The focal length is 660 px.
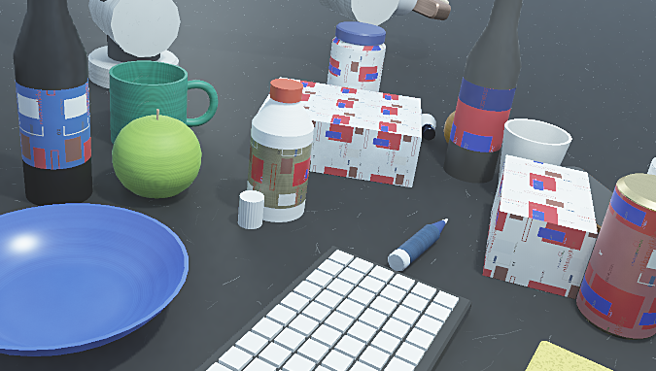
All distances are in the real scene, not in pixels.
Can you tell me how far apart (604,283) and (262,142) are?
0.312 metres

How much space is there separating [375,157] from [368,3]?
0.338m

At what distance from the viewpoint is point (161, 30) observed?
2.865 ft

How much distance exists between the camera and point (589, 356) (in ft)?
1.676

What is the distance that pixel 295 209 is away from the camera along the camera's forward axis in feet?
2.086

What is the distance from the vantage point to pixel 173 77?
76.6cm

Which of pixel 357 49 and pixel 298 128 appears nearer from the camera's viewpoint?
pixel 298 128

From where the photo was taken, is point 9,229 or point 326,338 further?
point 9,229

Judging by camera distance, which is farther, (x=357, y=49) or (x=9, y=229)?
(x=357, y=49)

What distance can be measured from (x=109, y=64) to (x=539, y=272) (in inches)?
24.07

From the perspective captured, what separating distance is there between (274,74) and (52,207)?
54.7 cm

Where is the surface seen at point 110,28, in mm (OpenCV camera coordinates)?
(-281, -202, 842)

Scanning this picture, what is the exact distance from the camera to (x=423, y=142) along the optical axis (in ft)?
2.808

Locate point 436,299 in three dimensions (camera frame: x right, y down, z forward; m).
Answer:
(0.086, 0.090, 0.524)

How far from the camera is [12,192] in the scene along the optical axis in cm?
62.3

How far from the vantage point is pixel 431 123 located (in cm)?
85.7

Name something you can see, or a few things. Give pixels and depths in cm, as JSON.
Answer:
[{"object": "bottle", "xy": [488, 88], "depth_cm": 71.2}, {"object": "bowl", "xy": [52, 279], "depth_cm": 50.9}, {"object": "mug", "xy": [153, 96], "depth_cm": 69.9}, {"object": "bulb", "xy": [428, 126], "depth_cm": 84.6}]

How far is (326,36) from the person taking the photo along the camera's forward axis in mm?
1279
